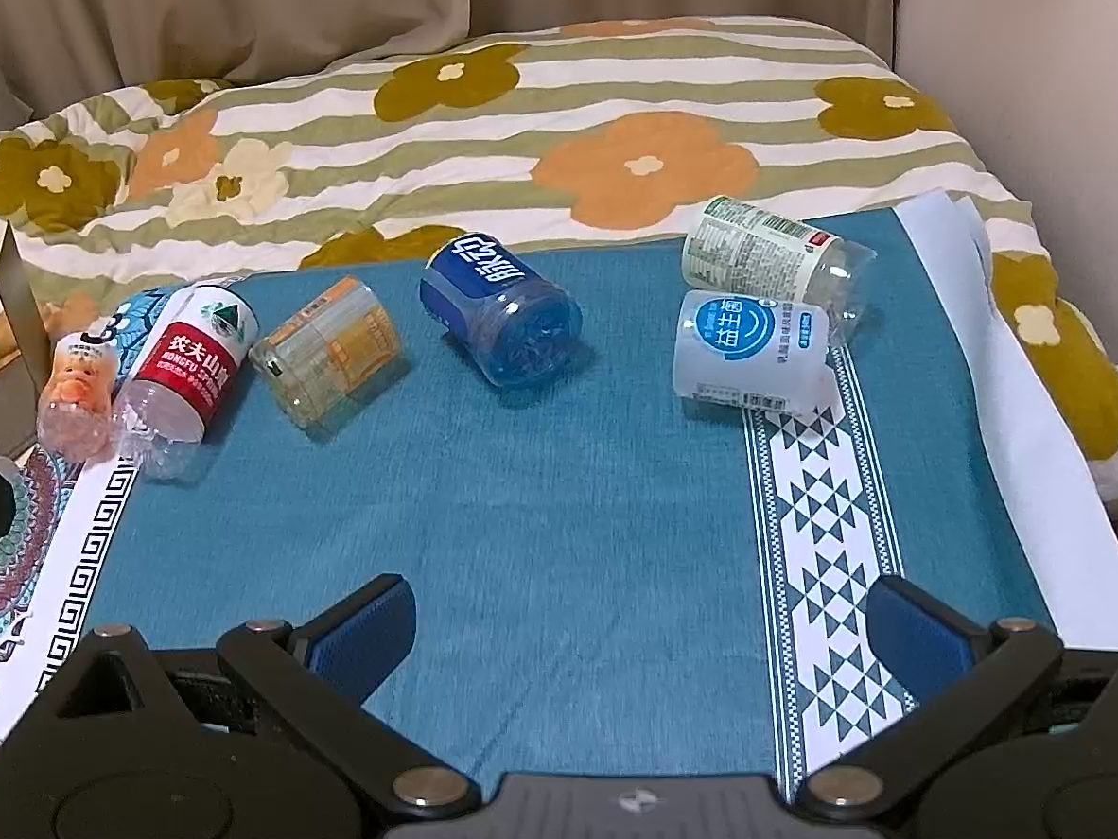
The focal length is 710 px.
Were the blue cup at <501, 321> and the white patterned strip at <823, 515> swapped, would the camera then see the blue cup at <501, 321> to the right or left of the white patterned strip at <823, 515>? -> Right
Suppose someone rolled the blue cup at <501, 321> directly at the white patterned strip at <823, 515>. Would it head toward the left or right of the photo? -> Right
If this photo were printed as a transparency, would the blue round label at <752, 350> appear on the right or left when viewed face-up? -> Right
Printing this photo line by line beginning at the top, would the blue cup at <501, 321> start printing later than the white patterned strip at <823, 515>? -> No
